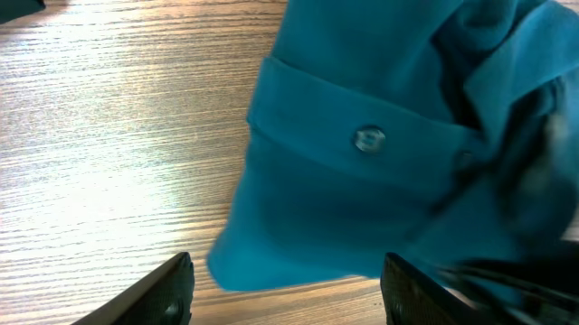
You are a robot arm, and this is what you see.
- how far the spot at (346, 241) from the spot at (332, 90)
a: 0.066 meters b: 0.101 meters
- b
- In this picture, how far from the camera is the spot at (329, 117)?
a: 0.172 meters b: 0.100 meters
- a
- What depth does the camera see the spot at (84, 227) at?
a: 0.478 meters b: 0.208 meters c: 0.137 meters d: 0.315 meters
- b
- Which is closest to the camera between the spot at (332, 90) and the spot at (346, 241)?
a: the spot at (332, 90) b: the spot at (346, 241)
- a
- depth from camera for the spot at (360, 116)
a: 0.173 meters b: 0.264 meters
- a
